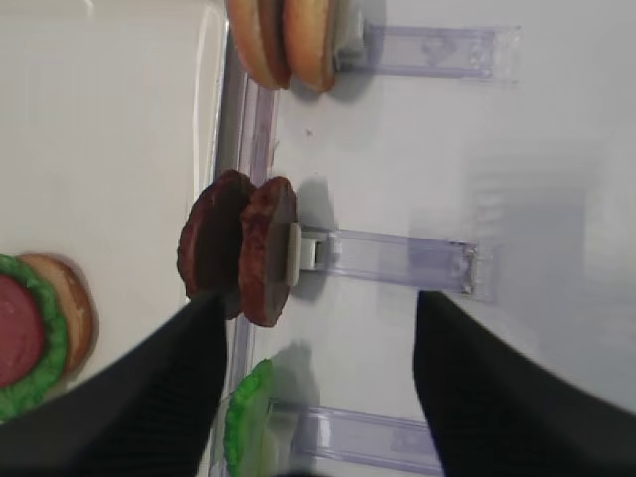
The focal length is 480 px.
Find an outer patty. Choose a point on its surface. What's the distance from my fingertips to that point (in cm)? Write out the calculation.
Where the fingertips would meet: at (319, 322), depth: about 12.2 cm
Outer patty: at (21, 318), depth: about 34.0 cm
Forward = object depth - fingertip depth = 34.0 - 12.2 = 21.8 cm
Right of the fingertips: about -20.8 cm
Down from the fingertips: about 4.1 cm
Straight-line distance = sqrt(forward^2 + right^2 + down^2) = sqrt(21.8^2 + (-20.8)^2 + 4.1^2) = 30.4 cm
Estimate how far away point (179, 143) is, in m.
0.358
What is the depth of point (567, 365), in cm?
32.0
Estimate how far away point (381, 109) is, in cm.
33.9
